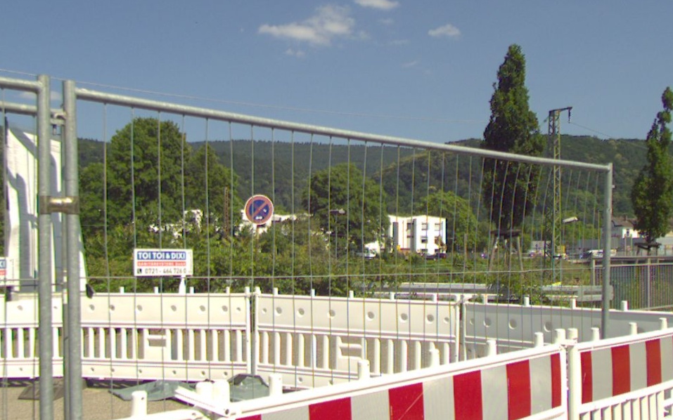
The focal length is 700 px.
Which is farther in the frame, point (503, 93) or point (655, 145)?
point (655, 145)

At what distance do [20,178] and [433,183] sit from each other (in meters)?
1.83

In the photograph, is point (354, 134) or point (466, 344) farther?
point (466, 344)

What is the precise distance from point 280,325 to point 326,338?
0.51 m

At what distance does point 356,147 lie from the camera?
9.77 ft

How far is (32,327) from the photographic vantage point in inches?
299

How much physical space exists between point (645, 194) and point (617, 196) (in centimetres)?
1856

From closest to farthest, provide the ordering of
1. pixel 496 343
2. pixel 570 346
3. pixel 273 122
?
1. pixel 273 122
2. pixel 570 346
3. pixel 496 343

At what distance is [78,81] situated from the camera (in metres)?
2.35

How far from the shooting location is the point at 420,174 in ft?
10.6

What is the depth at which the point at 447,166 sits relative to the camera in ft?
11.2

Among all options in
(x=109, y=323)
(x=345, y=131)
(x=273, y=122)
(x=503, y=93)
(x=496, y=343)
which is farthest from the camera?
(x=503, y=93)

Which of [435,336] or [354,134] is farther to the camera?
[435,336]

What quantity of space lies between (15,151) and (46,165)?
22 cm

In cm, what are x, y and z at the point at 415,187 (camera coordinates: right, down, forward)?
(36, -10, 331)

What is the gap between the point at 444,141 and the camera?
3.41 m

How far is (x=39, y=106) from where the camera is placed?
233cm

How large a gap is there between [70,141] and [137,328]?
17.6ft

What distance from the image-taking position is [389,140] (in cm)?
315

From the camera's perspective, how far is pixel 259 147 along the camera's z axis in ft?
8.87

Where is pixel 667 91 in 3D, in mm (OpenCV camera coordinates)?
(9736, -3352, 21784)

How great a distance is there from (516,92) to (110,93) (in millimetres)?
15459

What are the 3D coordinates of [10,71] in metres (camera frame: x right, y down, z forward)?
(-0.99, -0.40, 2.06)
